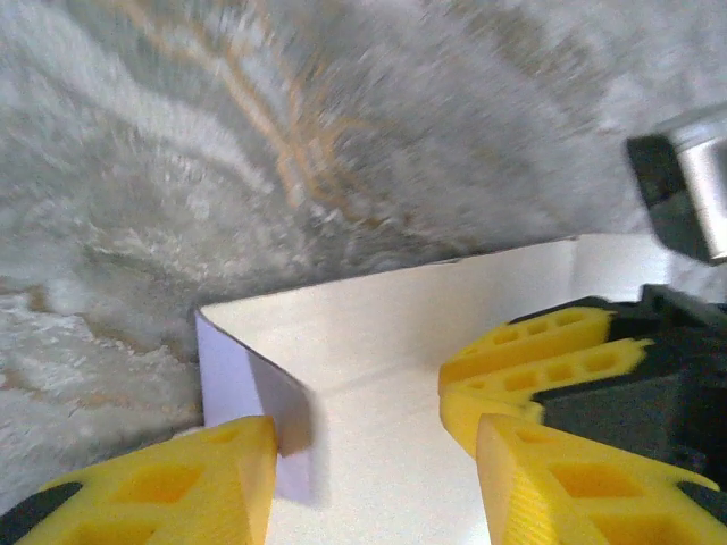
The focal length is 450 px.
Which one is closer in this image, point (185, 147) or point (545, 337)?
point (185, 147)

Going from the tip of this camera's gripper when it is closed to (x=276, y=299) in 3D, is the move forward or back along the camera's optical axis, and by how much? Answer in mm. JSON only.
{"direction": "forward", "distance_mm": 44}

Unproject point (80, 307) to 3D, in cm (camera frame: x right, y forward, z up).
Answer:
(-7.0, 10.7, -0.8)

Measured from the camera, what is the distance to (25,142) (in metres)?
0.097

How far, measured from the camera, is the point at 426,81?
16.2 cm

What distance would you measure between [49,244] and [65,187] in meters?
0.014

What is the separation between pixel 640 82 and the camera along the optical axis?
25.8 centimetres

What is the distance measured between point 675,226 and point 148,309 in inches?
6.40

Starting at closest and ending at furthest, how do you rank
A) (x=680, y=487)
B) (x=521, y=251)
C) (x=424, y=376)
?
1. (x=680, y=487)
2. (x=424, y=376)
3. (x=521, y=251)

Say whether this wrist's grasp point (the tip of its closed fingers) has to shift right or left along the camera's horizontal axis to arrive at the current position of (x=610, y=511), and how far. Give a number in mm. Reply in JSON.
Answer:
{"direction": "right", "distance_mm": 30}

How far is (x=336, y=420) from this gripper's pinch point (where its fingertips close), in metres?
0.067

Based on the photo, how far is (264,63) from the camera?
4.95 inches

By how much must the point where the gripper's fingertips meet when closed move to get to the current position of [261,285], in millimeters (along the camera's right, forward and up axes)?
(-34, 42, 31)

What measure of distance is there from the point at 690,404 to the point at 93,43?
0.576ft

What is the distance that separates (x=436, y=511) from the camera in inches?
7.75

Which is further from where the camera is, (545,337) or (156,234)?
(545,337)

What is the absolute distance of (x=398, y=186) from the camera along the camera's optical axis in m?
0.161

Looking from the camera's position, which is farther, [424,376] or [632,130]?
[632,130]

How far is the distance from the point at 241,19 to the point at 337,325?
9.5 centimetres

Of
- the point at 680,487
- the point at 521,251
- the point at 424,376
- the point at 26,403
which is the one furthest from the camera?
the point at 521,251

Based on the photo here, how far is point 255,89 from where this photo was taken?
12.5cm

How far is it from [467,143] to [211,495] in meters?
0.156

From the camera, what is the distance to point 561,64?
20.9 cm

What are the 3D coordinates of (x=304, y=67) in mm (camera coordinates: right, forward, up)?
(-19, 133, 62)

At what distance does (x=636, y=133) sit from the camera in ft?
0.863

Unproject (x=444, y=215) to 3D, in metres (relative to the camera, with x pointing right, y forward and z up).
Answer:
(0.030, 0.177, 0.023)

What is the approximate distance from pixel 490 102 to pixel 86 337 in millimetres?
166
